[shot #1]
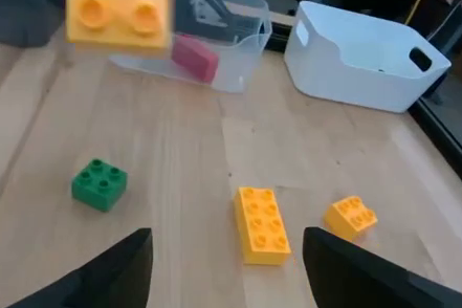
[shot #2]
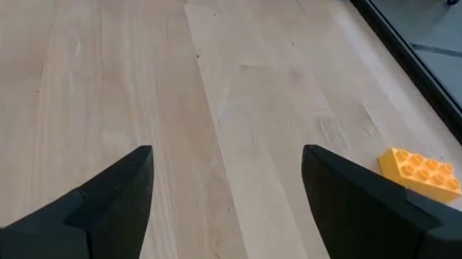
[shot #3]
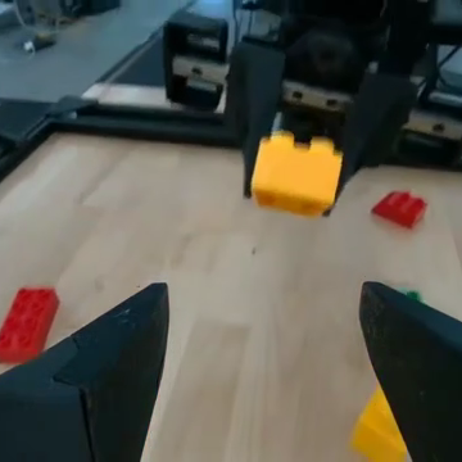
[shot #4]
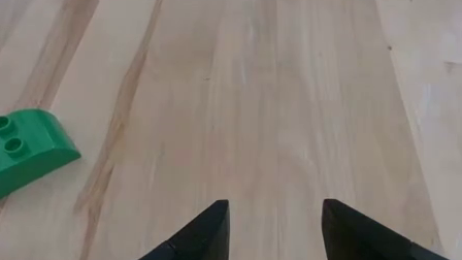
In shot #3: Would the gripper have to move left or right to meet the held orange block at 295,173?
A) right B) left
A
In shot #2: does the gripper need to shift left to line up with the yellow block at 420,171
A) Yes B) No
B
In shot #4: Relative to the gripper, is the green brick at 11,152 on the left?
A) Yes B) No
A
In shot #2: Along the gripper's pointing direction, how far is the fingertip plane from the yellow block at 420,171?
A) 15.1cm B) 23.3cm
A
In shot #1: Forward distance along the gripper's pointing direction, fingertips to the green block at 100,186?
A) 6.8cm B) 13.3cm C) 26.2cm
B
